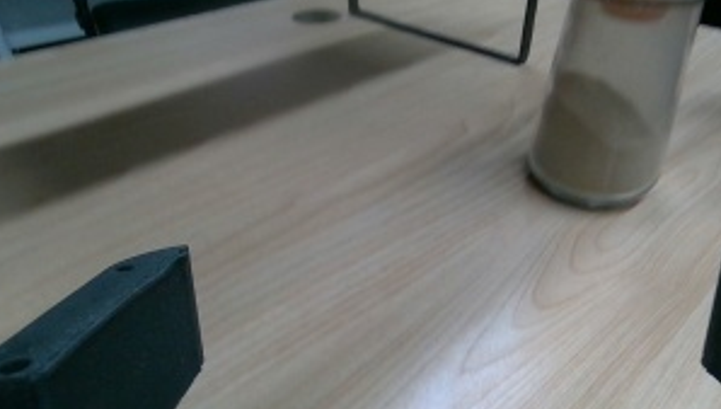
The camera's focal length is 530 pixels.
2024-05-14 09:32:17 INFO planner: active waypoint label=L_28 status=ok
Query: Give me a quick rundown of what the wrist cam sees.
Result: A pale wooden tabletop fills most of the view, with dark gripper fingers at the lower left and right edges. A clear container partly filled with a brownish powder stands toward the upper right, and part of a thin black frame is visible at the top. A broad shadow falls across the left side of the table.
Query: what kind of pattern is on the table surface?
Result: Wood grain
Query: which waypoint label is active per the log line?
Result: The active waypoint label is L_28.
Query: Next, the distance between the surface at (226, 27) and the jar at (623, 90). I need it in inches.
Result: 20.8 inches
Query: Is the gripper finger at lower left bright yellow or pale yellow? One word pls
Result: Black
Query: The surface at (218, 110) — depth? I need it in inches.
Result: 19.7 inches
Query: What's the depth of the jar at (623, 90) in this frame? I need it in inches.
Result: 12.7 inches
